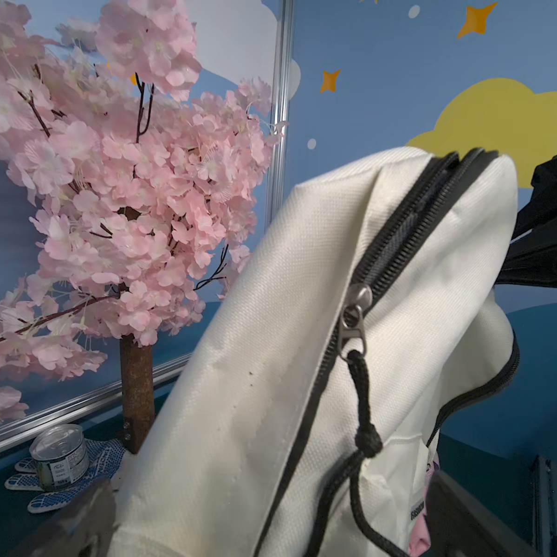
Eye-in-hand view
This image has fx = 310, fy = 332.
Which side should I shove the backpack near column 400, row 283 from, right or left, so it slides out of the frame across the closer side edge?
Left.
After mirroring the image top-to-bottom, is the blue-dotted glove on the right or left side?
Left.
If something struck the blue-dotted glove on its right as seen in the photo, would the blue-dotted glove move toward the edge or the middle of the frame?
The edge.
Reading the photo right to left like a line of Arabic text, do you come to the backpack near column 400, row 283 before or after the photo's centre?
Before.
